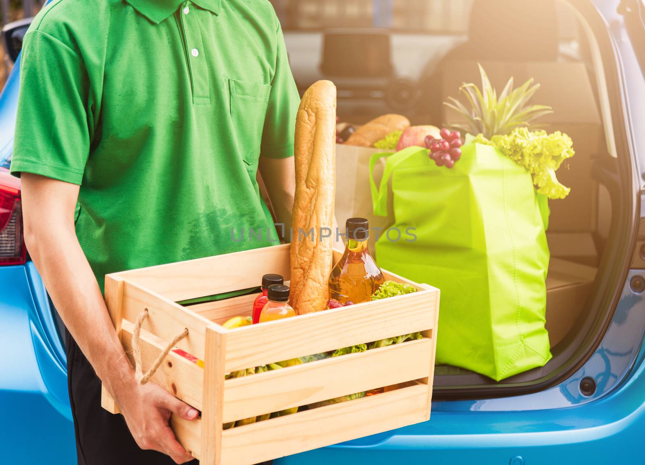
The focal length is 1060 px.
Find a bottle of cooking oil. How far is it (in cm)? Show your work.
Location: (355, 267)
Opposite edges: (352, 302), (360, 218)
Span in the image = √((360 − 352)² + (302 − 218)²) = 84 px
True span ≈ 12.0 cm
Distance = focal length × true span / span in the image = 1060 × 12.0 / 84 = 151.4 cm
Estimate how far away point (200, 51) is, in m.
1.48
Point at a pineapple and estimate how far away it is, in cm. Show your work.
Location: (496, 107)
Opposite edges: (445, 105), (550, 107)
Span in the image = √((550 − 445)² + (107 − 105)²) = 105 px
True span ≈ 19.5 cm
Distance = focal length × true span / span in the image = 1060 × 19.5 / 105 = 196.9 cm
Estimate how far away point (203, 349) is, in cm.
128.2
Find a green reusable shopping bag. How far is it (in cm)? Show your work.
Location: (471, 254)
Opposite edges: (424, 149), (521, 370)
Span in the image = √((521 − 424)² + (370 − 149)²) = 241 px
True span ≈ 41.6 cm
Distance = focal length × true span / span in the image = 1060 × 41.6 / 241 = 183.0 cm
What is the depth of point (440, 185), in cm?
185.6
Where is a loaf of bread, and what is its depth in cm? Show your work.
Location: (313, 199)
Opposite edges: (307, 311), (319, 80)
Span in the image = √((319 − 307)² + (311 − 80)²) = 231 px
True span ≈ 32.2 cm
Distance = focal length × true span / span in the image = 1060 × 32.2 / 231 = 147.8 cm
